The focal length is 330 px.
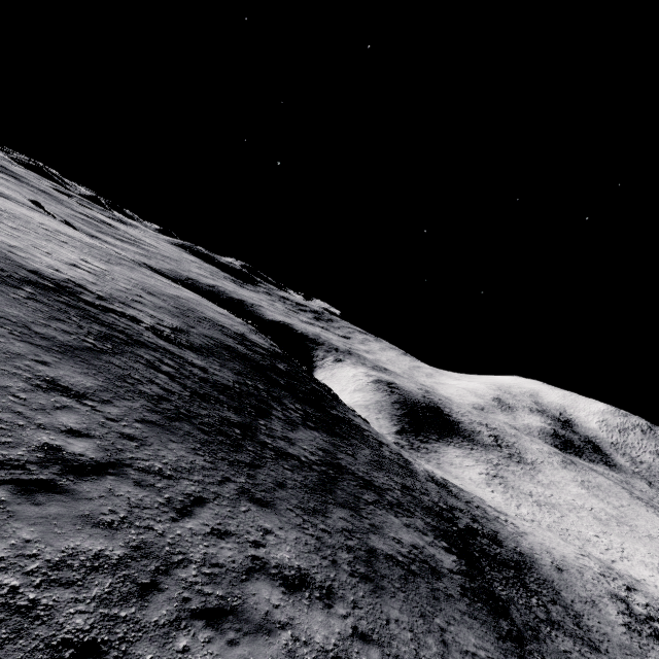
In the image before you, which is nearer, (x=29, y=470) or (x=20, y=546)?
(x=20, y=546)

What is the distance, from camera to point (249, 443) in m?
13.3

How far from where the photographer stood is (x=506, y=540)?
26.1m

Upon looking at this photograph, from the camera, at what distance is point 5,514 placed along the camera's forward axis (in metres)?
5.32

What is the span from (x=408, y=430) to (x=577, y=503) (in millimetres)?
36818

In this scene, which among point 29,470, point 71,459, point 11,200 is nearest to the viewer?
point 29,470

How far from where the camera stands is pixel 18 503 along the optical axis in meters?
5.61

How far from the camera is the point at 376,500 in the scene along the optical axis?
16984 millimetres

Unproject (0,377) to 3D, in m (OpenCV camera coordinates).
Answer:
(-8.00, 1.16, 8.01)

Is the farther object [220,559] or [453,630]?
[453,630]

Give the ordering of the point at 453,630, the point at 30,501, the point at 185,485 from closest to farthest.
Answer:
the point at 30,501
the point at 185,485
the point at 453,630

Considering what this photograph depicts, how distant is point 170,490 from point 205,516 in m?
1.08

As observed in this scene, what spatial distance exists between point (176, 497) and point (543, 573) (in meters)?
28.7

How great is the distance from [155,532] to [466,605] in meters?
13.1

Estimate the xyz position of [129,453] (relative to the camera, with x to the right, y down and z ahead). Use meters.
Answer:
(-5.11, 3.17, 8.41)

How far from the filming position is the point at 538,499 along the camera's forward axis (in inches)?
2516

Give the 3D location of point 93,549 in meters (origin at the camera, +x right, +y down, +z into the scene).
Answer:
(-4.10, 3.81, 5.71)

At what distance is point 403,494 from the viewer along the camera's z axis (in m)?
20.6

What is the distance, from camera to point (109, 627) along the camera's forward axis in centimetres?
486

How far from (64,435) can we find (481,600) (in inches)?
690

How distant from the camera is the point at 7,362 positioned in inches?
339

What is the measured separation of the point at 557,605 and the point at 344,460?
636 inches

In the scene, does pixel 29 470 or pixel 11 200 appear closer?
pixel 29 470
